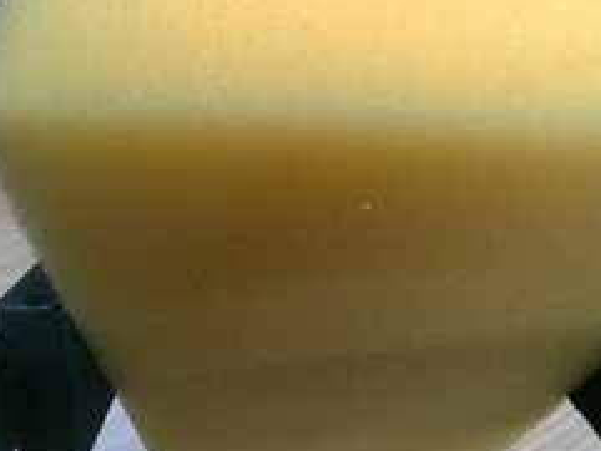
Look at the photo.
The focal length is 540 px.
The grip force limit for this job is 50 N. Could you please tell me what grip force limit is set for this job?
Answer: 50 N
Who's closer to the camera, pixel 228,419 or pixel 500,71?
Answer: pixel 500,71
Which one is more in the foreground, pixel 250,103 or pixel 400,432?
Answer: pixel 250,103
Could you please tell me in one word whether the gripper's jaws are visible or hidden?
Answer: Visible
Estimate the distance that separates the sponge near 385,210 and pixel 572,424. [mm]
Answer: 216 millimetres
Measure the straight-line distance from pixel 425,449 to pixel 500,71. [mm]
Answer: 76 millimetres
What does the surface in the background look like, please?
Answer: Pale, wood-grain surface
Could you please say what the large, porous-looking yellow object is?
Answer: It looks like a sponge or a block of foam.
